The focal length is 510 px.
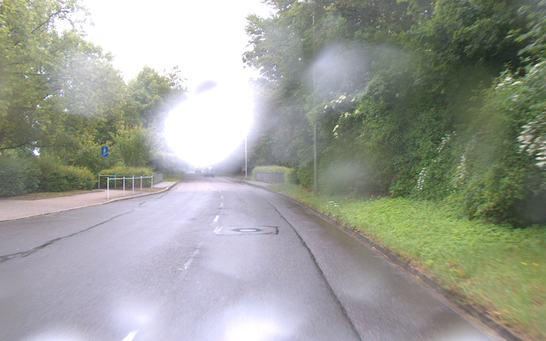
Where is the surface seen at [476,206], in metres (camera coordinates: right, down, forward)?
(4.17, 0.69, 10.28)

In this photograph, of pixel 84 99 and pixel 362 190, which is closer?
pixel 362 190

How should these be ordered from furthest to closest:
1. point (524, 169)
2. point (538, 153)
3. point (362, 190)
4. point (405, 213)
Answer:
1. point (362, 190)
2. point (405, 213)
3. point (524, 169)
4. point (538, 153)

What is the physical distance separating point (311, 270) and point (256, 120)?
26.4 metres

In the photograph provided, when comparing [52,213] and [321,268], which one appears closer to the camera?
[321,268]

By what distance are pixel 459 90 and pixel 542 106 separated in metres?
7.77

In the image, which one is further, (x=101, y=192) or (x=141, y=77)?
(x=141, y=77)

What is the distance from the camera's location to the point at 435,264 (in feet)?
23.3

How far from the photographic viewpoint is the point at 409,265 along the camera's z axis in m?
8.15

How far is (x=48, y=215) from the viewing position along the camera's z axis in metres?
18.9

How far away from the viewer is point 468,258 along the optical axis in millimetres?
6914

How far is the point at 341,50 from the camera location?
747 inches

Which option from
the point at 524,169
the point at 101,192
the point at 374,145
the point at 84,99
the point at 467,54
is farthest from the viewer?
the point at 101,192

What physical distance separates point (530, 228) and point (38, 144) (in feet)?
104

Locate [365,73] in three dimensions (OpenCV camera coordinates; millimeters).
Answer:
(3724, -3709, 20178)

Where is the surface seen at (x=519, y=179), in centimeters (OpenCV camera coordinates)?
(413, 14, 837)

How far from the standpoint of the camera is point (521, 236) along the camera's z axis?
811 centimetres

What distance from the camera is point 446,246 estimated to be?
305 inches

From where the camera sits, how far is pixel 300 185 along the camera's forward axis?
34.0 meters

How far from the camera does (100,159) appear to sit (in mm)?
38433

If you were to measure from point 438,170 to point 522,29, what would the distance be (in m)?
8.53

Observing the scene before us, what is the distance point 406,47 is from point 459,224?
335 inches

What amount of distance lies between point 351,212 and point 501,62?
19.0ft
